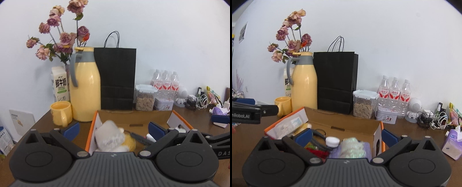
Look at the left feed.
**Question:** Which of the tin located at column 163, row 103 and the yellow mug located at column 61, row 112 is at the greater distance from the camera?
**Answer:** The tin.

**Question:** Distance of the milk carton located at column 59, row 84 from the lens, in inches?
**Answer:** 19 inches.

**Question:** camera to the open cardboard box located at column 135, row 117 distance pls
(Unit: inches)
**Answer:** 17 inches.

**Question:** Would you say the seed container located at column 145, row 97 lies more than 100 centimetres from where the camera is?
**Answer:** No.

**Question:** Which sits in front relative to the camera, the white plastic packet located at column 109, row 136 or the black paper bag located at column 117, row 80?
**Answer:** The white plastic packet.

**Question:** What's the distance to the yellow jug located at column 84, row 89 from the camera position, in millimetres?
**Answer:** 409 millimetres.

